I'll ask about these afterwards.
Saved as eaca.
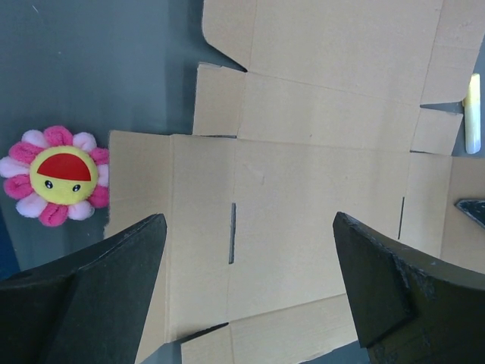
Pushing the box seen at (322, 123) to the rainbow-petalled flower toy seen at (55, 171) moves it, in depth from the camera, closer
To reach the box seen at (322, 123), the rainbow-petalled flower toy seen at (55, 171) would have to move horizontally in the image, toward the right.
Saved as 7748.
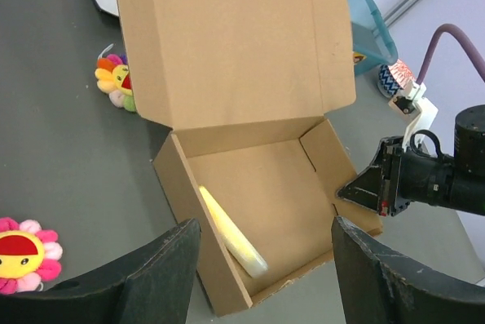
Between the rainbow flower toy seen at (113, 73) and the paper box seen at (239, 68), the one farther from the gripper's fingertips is the rainbow flower toy.
